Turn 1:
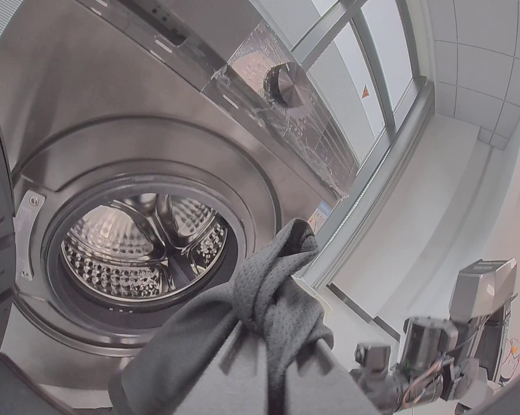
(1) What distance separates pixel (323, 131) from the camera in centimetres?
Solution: 30.6 centimeters
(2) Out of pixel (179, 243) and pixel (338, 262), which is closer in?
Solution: pixel (179, 243)
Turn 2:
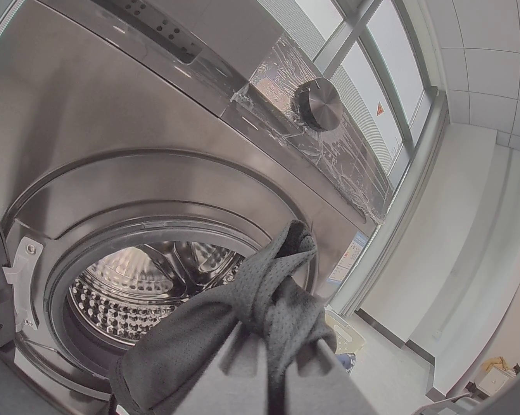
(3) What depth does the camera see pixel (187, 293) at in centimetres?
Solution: 57.4 centimeters
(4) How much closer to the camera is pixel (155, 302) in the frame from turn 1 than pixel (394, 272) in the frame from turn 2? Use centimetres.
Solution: 159.5 centimeters
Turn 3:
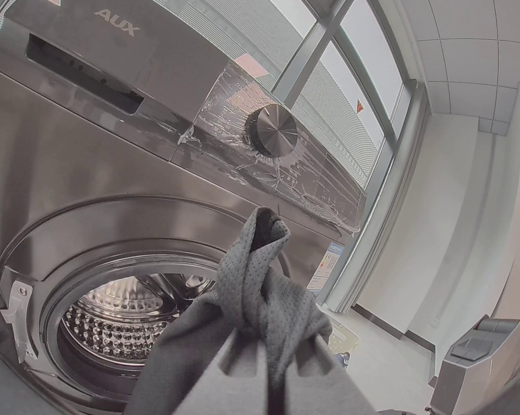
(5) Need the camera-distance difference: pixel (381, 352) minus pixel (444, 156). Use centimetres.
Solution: -52.4 centimeters
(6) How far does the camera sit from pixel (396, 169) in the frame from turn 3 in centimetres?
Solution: 185.0 centimeters
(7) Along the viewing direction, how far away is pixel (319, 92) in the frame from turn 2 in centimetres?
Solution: 18.4 centimeters
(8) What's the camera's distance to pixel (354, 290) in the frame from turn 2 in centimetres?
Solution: 185.8 centimeters
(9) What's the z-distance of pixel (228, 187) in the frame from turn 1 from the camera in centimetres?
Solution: 28.1 centimeters
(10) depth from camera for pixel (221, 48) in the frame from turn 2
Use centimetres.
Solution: 13.1 centimeters
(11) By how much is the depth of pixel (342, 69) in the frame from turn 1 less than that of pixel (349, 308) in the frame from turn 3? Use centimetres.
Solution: 82.2 centimeters
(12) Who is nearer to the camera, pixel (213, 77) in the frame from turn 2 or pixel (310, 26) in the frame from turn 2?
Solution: pixel (213, 77) in the frame from turn 2
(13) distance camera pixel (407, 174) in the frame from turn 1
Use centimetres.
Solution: 214.1 centimeters
